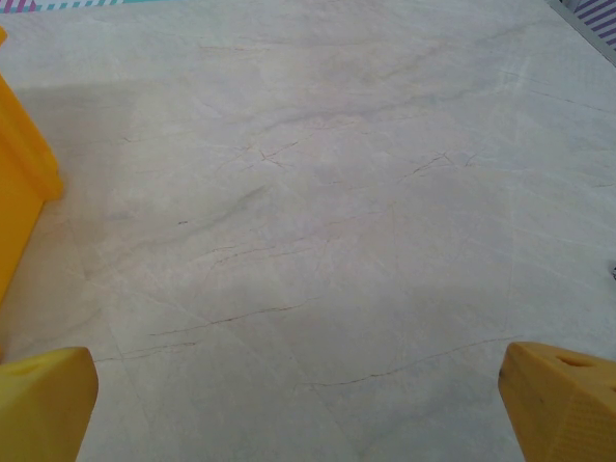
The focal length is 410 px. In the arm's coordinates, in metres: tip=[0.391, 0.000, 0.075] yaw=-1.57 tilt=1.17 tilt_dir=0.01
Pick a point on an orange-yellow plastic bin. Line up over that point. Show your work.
Orange-yellow plastic bin: at (10, 166)
Where the gripper would land: (303, 435)
Offset right in the picture ≈ -0.129 m
Offset up in the picture ≈ 0.102 m
Picture right, in the arm's axes = (cos(yaw), sin(yaw)) = (cos(-1.57), sin(-1.57)) = (0.001, -1.000)
Picture up, in the arm's axes = (-sin(yaw), cos(yaw)) = (1.000, 0.001)
Move = offset right × picture right + offset up × picture up = -0.129 × (0.001, -1.000) + 0.102 × (1.000, 0.001) = (0.102, 0.129) m
Target = tip + move = (0.391, 0.000) + (0.102, 0.129) = (0.493, 0.129) m
Distance to move = √(0.102² + 0.129²) = 0.164 m
Lined up already (within 0.02 m)? 0.164 ≥ 0.02, so no
